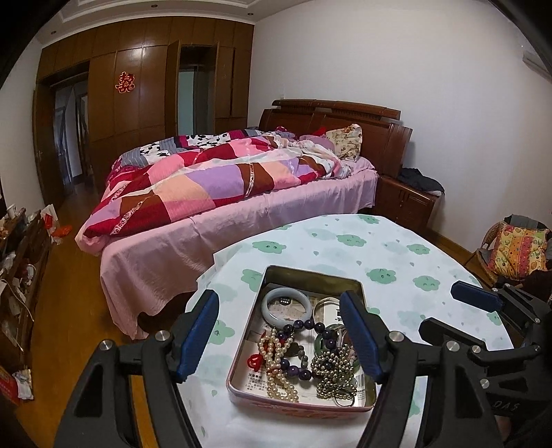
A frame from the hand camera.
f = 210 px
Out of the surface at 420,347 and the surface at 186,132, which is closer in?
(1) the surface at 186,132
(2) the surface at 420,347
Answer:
(2)
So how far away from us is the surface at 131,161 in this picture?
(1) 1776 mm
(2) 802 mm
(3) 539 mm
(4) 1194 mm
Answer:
(4)
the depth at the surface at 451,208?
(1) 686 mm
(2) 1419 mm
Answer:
(2)
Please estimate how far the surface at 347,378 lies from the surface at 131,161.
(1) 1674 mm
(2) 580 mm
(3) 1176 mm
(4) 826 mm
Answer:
(1)
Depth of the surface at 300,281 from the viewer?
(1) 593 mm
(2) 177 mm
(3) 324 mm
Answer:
(3)
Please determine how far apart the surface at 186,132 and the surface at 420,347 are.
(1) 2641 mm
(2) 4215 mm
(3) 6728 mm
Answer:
(2)
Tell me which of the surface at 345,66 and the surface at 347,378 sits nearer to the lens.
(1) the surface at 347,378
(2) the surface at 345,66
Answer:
(1)
